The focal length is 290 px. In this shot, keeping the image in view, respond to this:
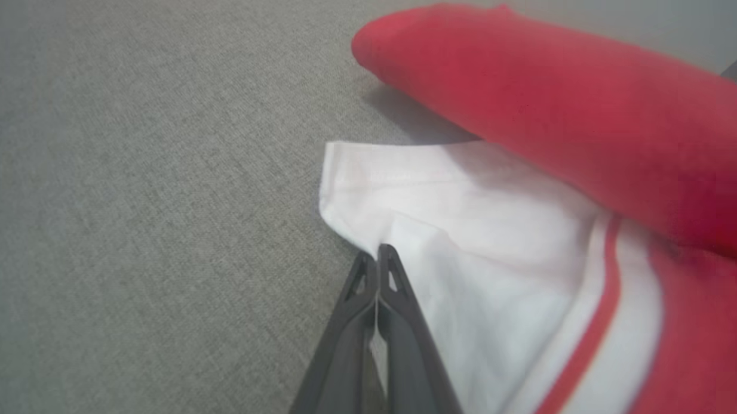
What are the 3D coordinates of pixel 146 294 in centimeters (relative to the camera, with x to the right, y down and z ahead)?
(-8.2, 3.2, 10.8)

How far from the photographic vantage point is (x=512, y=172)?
0.121 metres

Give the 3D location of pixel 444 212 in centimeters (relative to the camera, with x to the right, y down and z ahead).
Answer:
(3.0, 0.2, 11.6)

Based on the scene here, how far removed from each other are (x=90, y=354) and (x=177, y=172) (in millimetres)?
74

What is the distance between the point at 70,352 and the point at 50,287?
0.028 meters

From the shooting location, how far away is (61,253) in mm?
113

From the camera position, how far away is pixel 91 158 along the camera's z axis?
130mm

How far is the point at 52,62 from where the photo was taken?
0.154 metres

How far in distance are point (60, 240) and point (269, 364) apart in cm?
10.0

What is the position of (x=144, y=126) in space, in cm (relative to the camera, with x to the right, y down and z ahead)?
(-10.7, -3.9, 13.8)

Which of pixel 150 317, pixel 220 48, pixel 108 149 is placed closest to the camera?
pixel 150 317

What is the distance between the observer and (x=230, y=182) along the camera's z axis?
12.8cm

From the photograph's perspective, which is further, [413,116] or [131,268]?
[413,116]

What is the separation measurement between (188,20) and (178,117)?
8.0cm

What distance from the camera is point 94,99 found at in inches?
5.65

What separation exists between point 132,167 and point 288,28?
120mm

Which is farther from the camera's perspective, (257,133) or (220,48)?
(220,48)

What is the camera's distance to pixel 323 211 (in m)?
0.118

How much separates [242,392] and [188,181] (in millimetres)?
87

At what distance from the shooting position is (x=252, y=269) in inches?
4.44

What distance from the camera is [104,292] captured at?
10.8 cm

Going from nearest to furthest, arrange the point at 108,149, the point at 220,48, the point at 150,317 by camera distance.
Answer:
the point at 150,317
the point at 108,149
the point at 220,48

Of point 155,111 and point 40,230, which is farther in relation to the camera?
point 155,111
